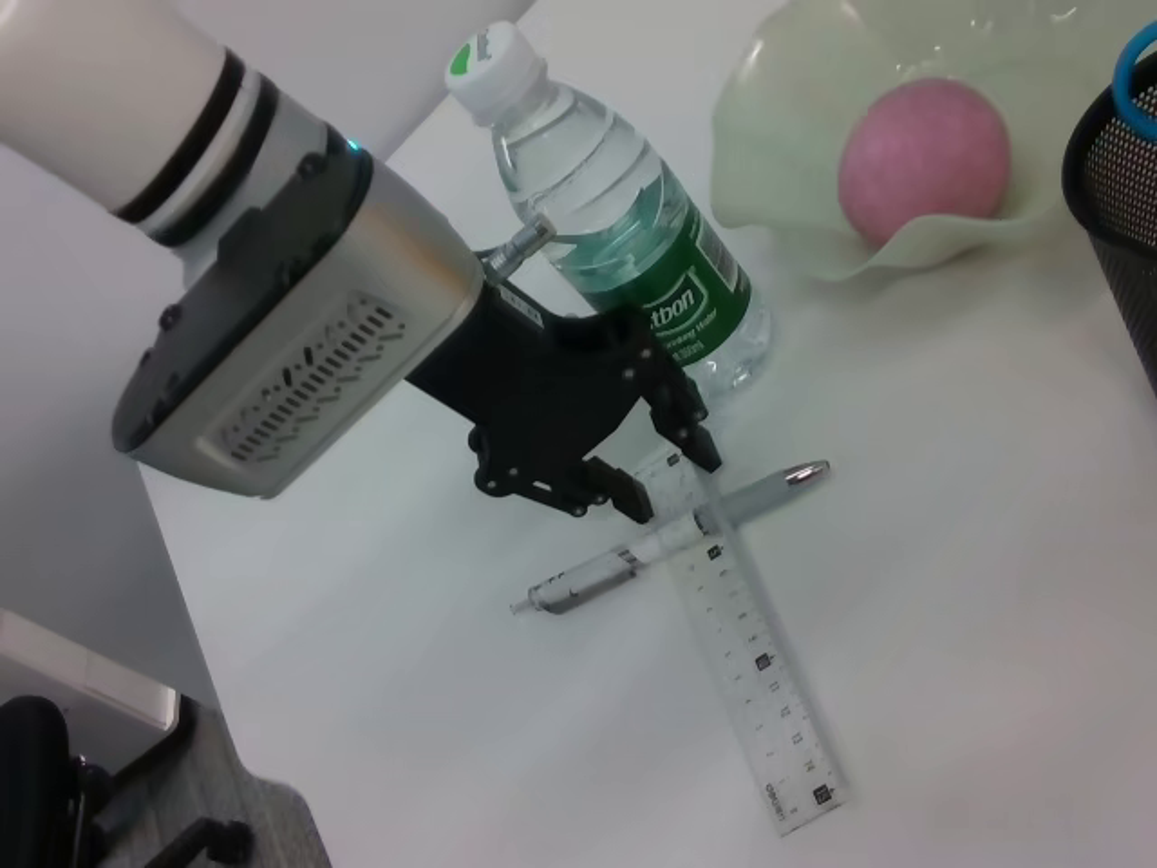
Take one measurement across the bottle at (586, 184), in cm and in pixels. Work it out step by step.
Real size ≈ 17.8 cm
Endpoints: (475, 35), (737, 386)
Size in pixels = √((737 - 475)² + (386 - 35)²) = 438 px
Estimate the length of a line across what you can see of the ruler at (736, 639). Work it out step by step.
Real size ≈ 2.8 cm
Endpoints: (703, 653), (772, 625)
Size in pixels = √((772 - 703)² + (653 - 625)²) = 74 px
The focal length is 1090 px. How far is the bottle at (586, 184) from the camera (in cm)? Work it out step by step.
Distance = focal length · real size / size in pixels = 1090 · 17.8 / 438 = 44.3 cm
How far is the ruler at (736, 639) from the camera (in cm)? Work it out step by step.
Distance = focal length · real size / size in pixels = 1090 · 2.8 / 74 = 41.2 cm
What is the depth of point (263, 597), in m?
0.597
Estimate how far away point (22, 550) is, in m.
0.851
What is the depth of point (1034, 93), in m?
0.466
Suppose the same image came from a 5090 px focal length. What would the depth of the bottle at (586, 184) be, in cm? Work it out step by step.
Distance = focal length · real size / size in pixels = 5090 · 17.8 / 438 = 206.9 cm
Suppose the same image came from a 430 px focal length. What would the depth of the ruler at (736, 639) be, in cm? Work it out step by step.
Distance = focal length · real size / size in pixels = 430 · 2.8 / 74 = 16.3 cm
